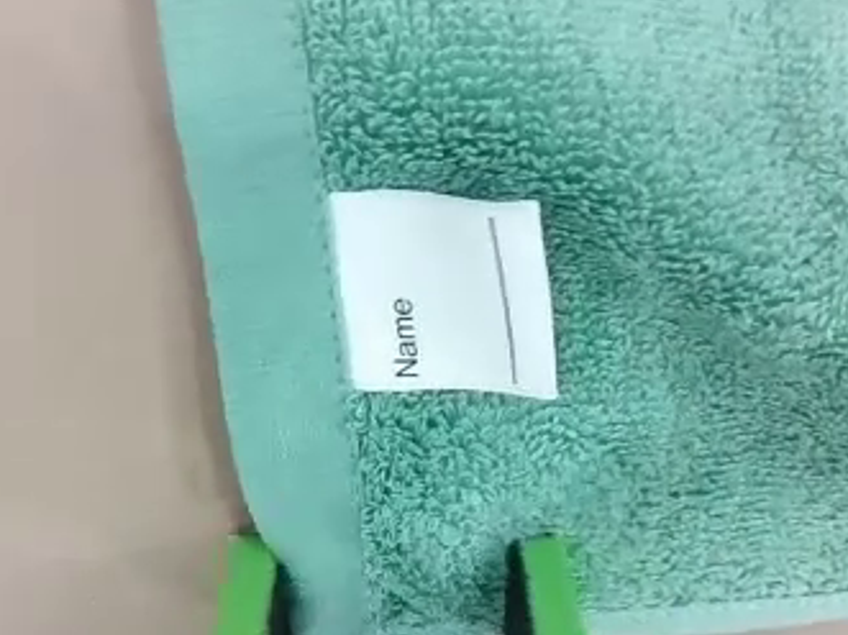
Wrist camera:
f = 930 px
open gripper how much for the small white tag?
2.9 cm.
